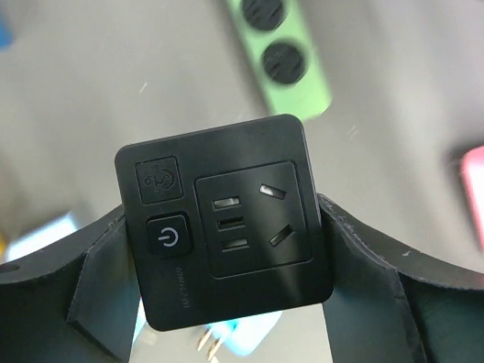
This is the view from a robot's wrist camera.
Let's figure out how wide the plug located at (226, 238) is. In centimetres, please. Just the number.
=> 5.7
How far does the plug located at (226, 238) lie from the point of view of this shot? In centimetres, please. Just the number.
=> 10.6
